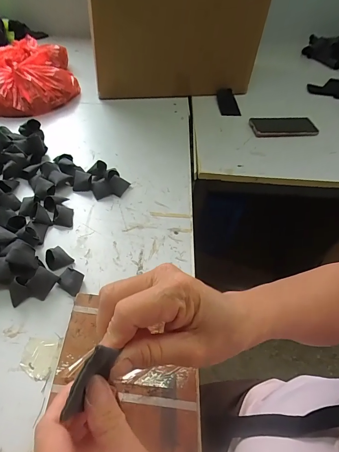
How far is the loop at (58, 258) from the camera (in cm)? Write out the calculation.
Opposite edges: (48, 268), (73, 259)
Actual size parallel to the image plane ≈ 4.4 cm
Size in the image = sqrt((73 - 48)^2 + (268 - 259)^2) = 27 px
Focal length ≈ 290 px
Depth = focal length * actual size / size in the image = 290 * 4.4 / 27 = 47.3 cm
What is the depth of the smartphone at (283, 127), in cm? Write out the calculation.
Opposite edges: (250, 127), (316, 127)
Actual size parallel to the image plane ≈ 16.9 cm
Size in the image = 316 - 250 = 66 px
Depth = focal length * actual size / size in the image = 290 * 16.9 / 66 = 74.3 cm
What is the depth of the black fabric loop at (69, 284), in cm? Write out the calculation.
Opposite edges: (59, 276), (79, 291)
Actual size parallel to the image plane ≈ 3.9 cm
Size in the image = sqrt((79 - 59)^2 + (291 - 276)^2) = 25 px
Depth = focal length * actual size / size in the image = 290 * 3.9 / 25 = 45.2 cm
